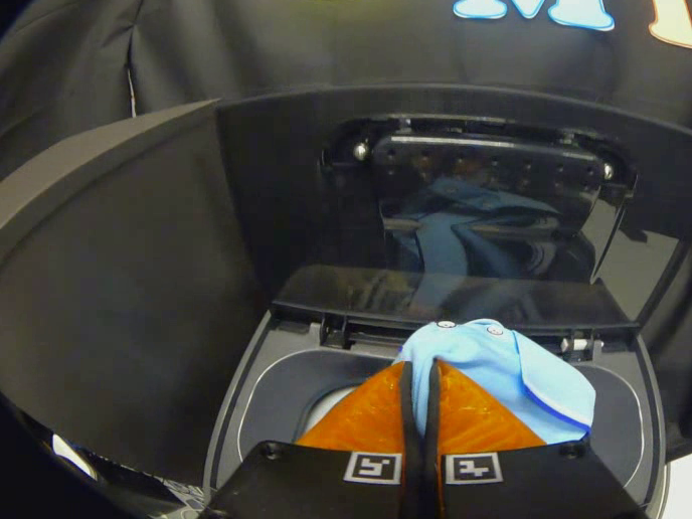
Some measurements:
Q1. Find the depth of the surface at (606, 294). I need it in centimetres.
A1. About 20.6 cm

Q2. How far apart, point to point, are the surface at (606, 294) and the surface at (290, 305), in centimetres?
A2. About 29.2 cm

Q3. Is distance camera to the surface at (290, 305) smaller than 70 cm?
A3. Yes

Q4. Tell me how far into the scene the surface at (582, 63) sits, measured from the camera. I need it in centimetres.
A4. About 43.0 cm

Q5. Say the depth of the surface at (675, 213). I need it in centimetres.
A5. About 13.6 cm

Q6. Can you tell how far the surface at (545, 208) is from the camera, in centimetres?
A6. About 18.0 cm

